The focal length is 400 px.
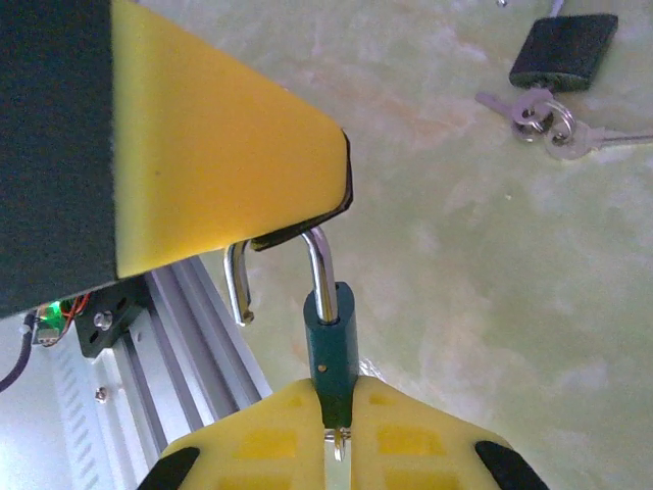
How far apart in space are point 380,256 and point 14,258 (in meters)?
0.155

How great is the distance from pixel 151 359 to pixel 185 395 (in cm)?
4.1

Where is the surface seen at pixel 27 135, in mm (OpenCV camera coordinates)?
(-37, -14, 49)

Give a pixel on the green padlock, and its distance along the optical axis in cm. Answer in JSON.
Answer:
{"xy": [331, 342], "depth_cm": 8.2}

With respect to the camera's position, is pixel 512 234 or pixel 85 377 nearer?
pixel 512 234

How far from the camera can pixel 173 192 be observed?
5.3 centimetres

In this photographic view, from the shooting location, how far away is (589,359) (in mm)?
137

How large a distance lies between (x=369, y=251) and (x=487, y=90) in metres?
0.094

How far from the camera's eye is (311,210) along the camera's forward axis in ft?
0.220

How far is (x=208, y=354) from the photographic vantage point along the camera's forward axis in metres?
0.239

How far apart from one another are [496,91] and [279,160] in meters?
0.159

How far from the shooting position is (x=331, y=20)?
0.844ft

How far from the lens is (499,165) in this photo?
0.568ft

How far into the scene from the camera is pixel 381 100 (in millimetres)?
218

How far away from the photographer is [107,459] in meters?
0.255

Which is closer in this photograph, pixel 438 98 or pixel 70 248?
pixel 70 248

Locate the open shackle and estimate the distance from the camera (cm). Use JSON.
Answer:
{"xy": [320, 267], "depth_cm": 7.7}

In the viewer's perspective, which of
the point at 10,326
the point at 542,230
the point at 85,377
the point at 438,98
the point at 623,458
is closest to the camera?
the point at 623,458

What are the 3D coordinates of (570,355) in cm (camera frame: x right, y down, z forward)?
(8.6, 3.9, 14.1)
